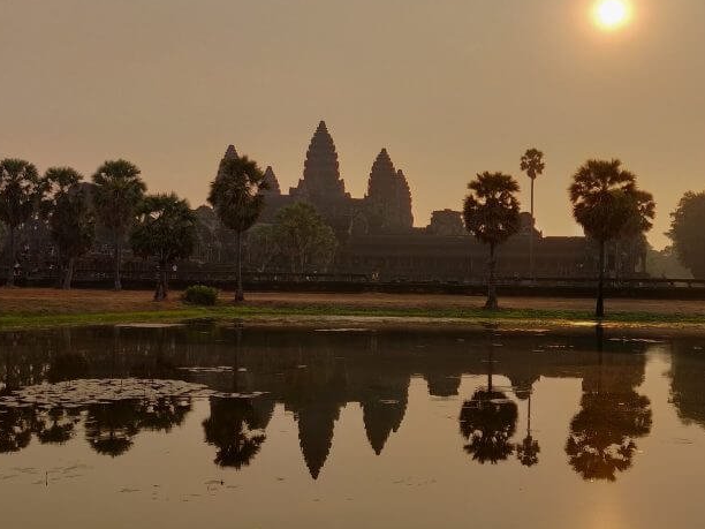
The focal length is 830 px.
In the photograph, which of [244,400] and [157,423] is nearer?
[157,423]

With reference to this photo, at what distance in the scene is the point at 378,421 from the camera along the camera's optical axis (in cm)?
1632

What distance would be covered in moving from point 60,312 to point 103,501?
39533 millimetres

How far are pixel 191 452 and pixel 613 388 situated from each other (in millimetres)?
11963

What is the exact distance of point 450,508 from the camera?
10.4 m

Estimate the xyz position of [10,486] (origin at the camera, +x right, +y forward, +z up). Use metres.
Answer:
(-4.51, 11.38, -2.97)

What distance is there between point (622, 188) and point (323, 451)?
45646 millimetres

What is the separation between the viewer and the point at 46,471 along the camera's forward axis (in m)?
12.1

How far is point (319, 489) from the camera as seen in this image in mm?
11291

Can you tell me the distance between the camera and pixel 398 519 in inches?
391

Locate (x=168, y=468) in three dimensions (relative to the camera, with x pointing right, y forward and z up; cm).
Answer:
(-268, 1236, -300)

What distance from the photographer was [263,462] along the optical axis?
12.8 metres

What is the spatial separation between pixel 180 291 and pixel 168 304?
20.7 meters

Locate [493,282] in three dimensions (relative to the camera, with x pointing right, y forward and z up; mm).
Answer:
(10355, 59821, -1377)

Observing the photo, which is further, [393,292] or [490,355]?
[393,292]

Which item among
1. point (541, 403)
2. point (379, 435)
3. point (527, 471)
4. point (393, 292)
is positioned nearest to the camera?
point (527, 471)

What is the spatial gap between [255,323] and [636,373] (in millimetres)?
25997

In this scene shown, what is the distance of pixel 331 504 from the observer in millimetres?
10585

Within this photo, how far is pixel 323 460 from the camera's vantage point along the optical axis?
510 inches

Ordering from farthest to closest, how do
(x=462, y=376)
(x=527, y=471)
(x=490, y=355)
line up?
1. (x=490, y=355)
2. (x=462, y=376)
3. (x=527, y=471)

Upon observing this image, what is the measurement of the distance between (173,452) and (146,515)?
11.1 feet

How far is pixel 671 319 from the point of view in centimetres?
5038

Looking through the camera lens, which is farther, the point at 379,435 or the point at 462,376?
the point at 462,376
